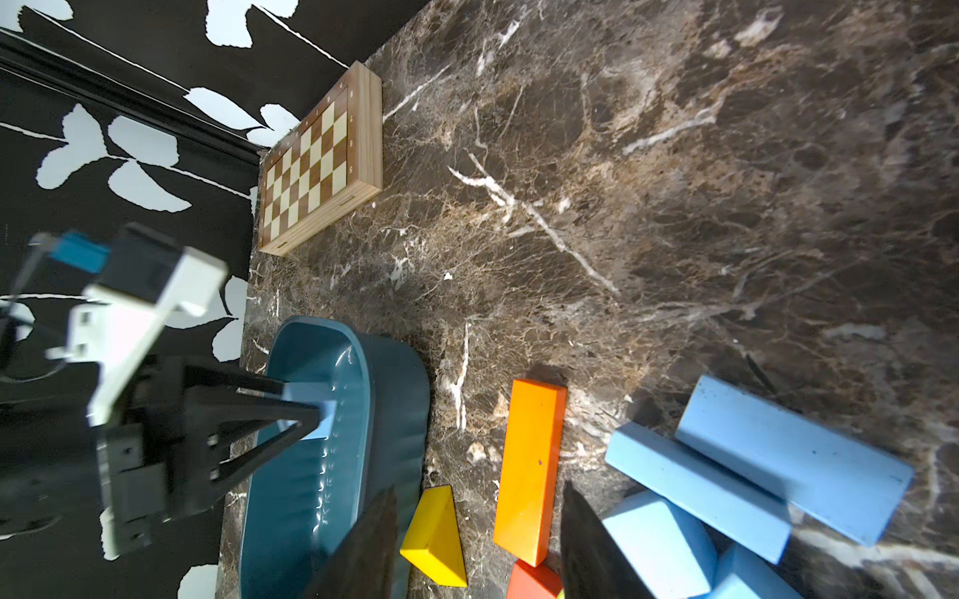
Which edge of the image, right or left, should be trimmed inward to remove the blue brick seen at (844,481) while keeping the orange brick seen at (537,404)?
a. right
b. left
a. right
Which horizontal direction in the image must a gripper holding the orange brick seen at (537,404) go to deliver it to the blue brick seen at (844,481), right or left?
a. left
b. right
b. right
